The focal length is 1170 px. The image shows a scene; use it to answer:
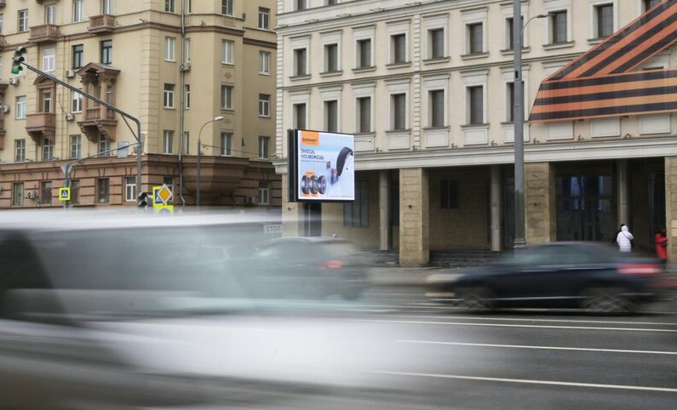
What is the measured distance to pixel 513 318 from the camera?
19.2 m

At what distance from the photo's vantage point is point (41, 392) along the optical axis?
20.2ft

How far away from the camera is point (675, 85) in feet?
123

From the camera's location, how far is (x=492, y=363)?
1224 cm

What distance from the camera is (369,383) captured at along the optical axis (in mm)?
5680

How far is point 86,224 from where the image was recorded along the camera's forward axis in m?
6.49

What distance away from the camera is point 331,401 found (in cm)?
553

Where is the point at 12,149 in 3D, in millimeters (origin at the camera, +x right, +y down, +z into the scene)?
(-17431, -3076, 64497)

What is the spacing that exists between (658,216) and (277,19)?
20.3m

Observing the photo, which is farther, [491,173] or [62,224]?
[491,173]

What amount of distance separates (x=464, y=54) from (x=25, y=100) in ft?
97.0

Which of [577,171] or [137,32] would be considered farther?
[137,32]

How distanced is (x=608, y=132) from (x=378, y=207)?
13287 millimetres

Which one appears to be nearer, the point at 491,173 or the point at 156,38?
the point at 491,173

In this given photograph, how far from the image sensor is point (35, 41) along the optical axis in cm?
6338

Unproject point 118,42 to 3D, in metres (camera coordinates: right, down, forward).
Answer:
(-11.13, -8.34, 60.23)

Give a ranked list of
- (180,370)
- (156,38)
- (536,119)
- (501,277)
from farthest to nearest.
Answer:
(156,38)
(536,119)
(501,277)
(180,370)

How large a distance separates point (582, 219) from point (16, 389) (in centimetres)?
4113

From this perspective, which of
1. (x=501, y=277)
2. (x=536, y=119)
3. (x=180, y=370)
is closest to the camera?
(x=180, y=370)

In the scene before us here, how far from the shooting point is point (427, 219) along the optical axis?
45815 mm

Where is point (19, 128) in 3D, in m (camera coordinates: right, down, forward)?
(-17.01, -4.20, 64.15)

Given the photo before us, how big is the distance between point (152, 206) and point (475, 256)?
12.2m

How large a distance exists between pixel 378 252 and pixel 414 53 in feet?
26.7
